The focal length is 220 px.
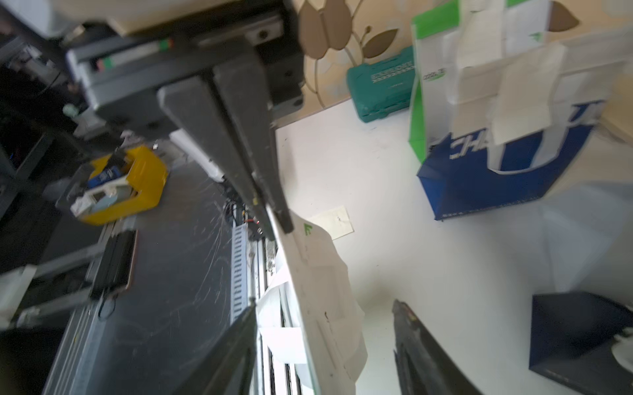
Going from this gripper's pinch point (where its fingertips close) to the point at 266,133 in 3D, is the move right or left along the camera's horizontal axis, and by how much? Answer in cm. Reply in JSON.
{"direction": "left", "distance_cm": 3.0}

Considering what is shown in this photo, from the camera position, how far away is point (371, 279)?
0.422 metres

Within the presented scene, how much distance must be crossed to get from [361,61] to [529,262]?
617 millimetres

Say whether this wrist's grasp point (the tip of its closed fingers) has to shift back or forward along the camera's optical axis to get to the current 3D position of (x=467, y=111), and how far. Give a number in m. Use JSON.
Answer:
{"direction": "forward", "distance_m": 0.185}

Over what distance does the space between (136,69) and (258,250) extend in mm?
457

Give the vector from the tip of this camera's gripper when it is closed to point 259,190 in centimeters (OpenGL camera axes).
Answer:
(-3.5, 5.2, -3.0)

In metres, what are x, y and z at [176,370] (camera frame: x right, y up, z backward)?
(-0.283, -0.322, -0.430)

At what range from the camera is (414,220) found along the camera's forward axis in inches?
17.91

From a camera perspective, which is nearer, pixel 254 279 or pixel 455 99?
pixel 455 99

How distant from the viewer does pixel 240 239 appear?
0.544 metres

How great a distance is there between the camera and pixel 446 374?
2.44 inches

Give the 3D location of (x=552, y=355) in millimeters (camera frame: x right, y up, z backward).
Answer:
(286, -189, -274)

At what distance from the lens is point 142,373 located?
446 millimetres

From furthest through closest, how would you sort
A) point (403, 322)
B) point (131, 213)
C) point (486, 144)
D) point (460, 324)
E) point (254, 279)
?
1. point (131, 213)
2. point (254, 279)
3. point (460, 324)
4. point (486, 144)
5. point (403, 322)

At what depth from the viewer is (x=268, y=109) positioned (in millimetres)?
116

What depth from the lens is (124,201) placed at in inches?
25.41

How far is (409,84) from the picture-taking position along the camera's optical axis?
0.583 m

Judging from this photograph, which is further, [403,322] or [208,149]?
[208,149]

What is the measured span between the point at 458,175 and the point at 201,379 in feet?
1.267

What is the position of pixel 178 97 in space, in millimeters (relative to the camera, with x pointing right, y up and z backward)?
(-67, 41, -103)

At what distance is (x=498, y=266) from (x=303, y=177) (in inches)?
17.19

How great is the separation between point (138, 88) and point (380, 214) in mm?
445

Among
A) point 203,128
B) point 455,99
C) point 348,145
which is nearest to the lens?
point 203,128

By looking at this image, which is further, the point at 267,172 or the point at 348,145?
the point at 348,145

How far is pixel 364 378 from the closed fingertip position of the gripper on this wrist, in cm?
34.9

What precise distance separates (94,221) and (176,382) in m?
0.574

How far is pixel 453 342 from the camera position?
346mm
